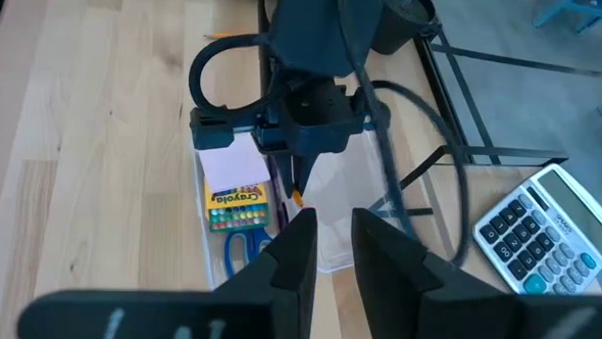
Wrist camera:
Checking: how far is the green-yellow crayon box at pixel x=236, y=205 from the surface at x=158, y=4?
38.2 centimetres
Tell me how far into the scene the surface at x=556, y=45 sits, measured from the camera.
279.7 centimetres
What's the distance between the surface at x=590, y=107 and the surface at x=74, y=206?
335.0 centimetres
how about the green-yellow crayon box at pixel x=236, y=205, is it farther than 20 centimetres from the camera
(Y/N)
Y
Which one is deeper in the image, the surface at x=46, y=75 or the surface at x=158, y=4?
The surface at x=158, y=4
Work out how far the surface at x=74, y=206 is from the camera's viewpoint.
37.7 centimetres
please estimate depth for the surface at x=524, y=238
35.7 centimetres
